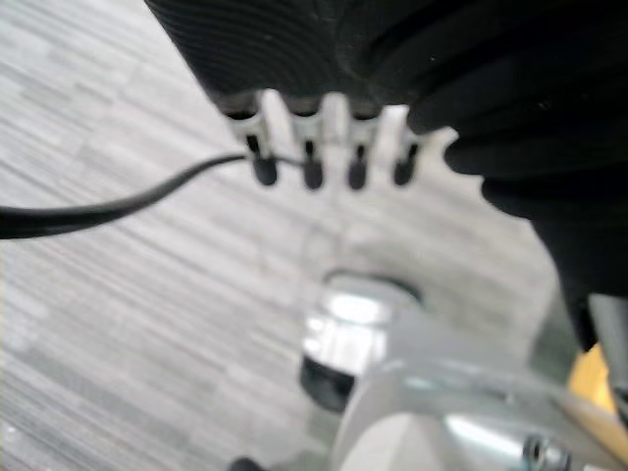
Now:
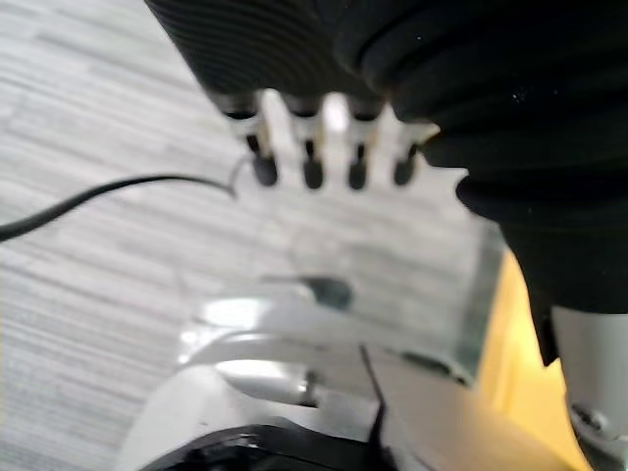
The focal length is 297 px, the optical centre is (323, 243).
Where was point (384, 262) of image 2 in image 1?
[461, 270]
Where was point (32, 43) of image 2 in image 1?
[149, 15]
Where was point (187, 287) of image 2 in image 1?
[268, 266]
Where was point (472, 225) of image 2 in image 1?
hidden
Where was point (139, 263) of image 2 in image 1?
[228, 237]
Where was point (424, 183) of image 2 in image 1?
hidden
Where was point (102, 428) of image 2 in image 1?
[180, 383]
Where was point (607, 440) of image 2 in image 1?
out of view
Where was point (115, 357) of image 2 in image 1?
[198, 321]
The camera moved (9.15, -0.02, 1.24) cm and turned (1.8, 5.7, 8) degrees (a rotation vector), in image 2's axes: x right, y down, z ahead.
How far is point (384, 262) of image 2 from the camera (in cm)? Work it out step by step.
Match in image 1: (461, 270)
Lens distortion: small
With the camera's turn undone = (461, 270) rotated by (-1.8, -5.7, -8) degrees = (430, 261)
Parallax in x = 430 - 384 = 46 px
Pixels from centre = 430 - 323 = 107 px
Depth = (focal length * move right - pixels from centre * move ahead) / parallax = (297 * 9.15 - 107 * 1.24) / 46 = (2717.55 - 132.68) / 46 = 2584.87 / 46 = 56.2 cm
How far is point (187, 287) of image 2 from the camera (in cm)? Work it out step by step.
Match in image 1: (268, 266)
Lens distortion: small
With the camera's turn undone = (268, 266) rotated by (-1.8, -5.7, -8) degrees = (241, 286)
Parallax in x = 241 - 187 = 54 px
Pixels from centre = 241 - 323 = -82 px
Depth = (focal length * move right - pixels from centre * move ahead) / parallax = (297 * 9.15 - (-82) * 1.24) / 54 = (2717.55 - (-101.68)) / 54 = 2819.23 / 54 = 52.2 cm
